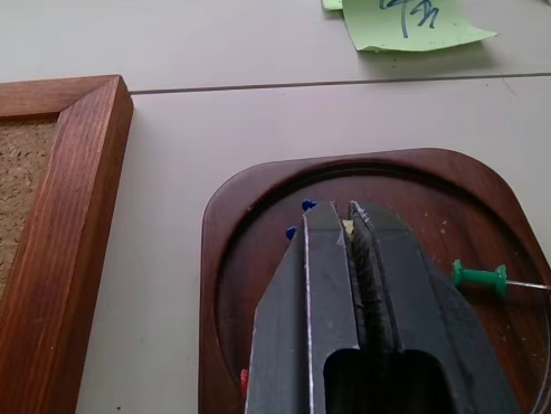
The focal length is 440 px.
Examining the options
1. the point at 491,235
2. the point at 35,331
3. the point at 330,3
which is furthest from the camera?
the point at 330,3

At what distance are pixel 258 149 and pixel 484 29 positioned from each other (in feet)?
0.411

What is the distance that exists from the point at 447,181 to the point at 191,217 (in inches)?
3.26

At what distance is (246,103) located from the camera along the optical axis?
0.175m

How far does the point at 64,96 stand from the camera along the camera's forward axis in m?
0.157

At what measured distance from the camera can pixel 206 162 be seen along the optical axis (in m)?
0.158

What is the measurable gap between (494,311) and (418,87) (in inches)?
3.86

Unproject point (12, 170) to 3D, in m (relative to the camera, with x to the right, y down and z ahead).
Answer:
(-0.086, -0.012, 0.142)

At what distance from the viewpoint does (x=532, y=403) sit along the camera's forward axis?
0.106 metres

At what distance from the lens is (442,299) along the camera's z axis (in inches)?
2.63

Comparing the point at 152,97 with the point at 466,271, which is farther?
the point at 152,97

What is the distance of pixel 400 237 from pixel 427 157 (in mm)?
77

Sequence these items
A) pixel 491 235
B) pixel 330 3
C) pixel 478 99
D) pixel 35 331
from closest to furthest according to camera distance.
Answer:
pixel 35 331
pixel 491 235
pixel 478 99
pixel 330 3

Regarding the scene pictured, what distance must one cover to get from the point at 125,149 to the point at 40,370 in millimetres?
84

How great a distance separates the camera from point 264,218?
0.136 metres

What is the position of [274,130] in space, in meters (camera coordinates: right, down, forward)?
(0.000, -0.029, 0.167)

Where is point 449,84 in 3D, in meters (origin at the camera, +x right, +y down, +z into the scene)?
(0.072, -0.051, 0.180)

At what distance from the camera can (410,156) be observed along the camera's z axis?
0.145m

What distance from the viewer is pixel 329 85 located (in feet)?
0.594

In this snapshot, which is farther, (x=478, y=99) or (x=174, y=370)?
(x=478, y=99)

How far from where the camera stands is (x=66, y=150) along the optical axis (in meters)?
0.143

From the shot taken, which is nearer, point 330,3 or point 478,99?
point 478,99

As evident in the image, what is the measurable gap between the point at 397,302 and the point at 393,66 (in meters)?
0.147
